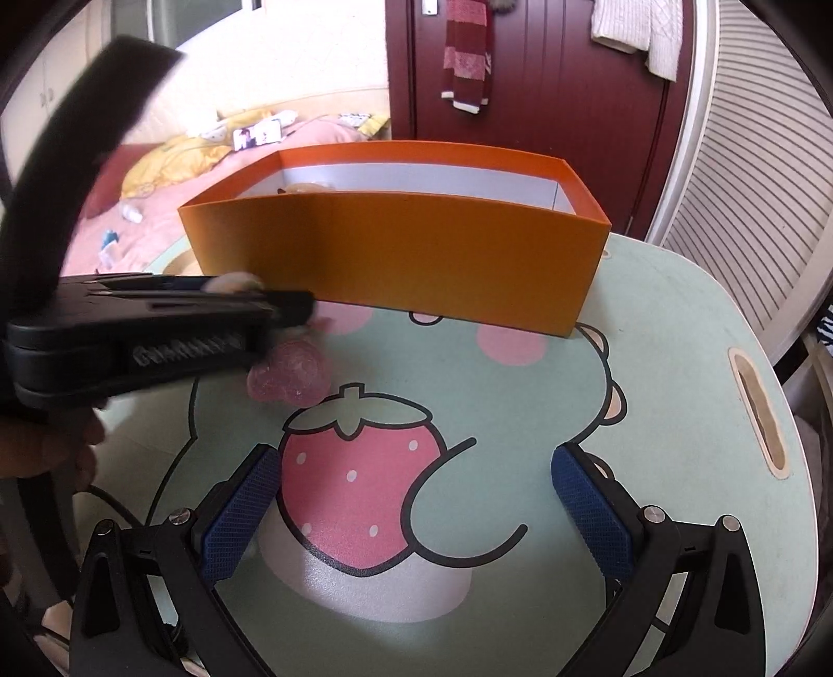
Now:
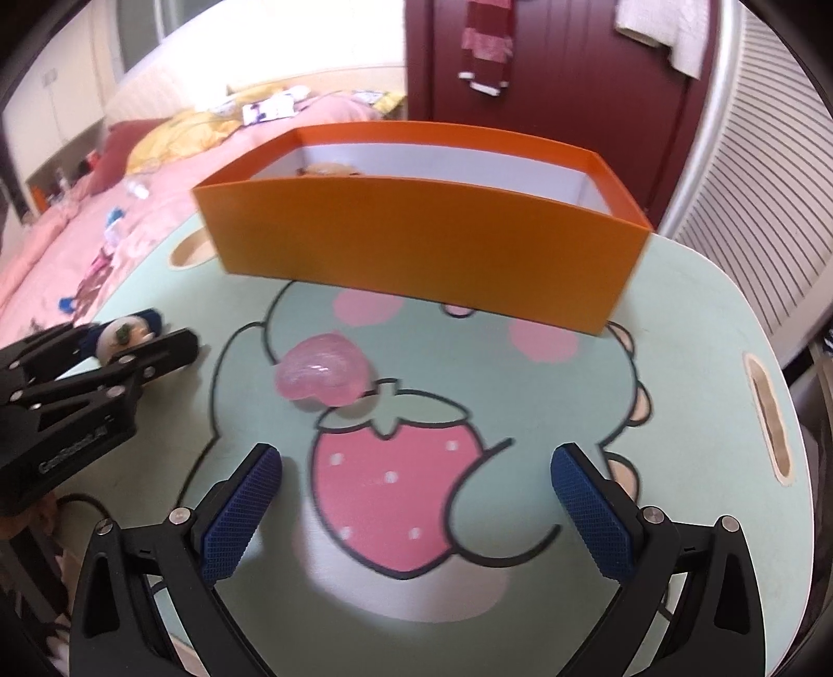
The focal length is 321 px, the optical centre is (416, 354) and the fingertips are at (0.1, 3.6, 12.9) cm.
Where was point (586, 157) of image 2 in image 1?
[555, 165]
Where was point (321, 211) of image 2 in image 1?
[294, 225]
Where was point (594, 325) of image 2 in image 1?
[562, 327]
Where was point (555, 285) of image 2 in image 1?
[519, 287]
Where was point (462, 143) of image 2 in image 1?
[434, 159]
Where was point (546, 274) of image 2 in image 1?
[508, 277]
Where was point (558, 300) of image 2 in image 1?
[524, 303]
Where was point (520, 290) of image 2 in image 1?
[485, 295]
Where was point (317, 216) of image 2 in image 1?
[291, 229]
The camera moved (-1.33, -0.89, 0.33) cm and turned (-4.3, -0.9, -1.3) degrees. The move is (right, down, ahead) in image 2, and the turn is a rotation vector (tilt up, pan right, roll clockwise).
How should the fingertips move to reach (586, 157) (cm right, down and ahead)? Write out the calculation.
Match in image 1: (555, 165)
Lens distortion: too large to triangulate
Depth by eye: about 17.9 cm
Right of the camera: about 12.5 cm
Down from the camera: about -14.5 cm
From the fingertips = (right, down, depth) - fingertips = (12.5, -14.5, 17.9) - (0.1, 3.6, 12.9) = (12.4, -18.1, 5.0) cm
Would closing now pinch that exact spot? no
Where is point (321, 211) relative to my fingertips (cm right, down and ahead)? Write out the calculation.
Match in image 1: (294, 225)
Lens distortion: too large to triangulate
Depth by eye: about 13.8 cm
Right of the camera: about -4.6 cm
Down from the camera: about -6.8 cm
From the fingertips = (right, down, depth) - fingertips = (-4.6, -6.8, 13.8) - (0.1, 3.6, 12.9) = (-4.7, -10.4, 0.9) cm
Would closing now pinch that exact spot? no
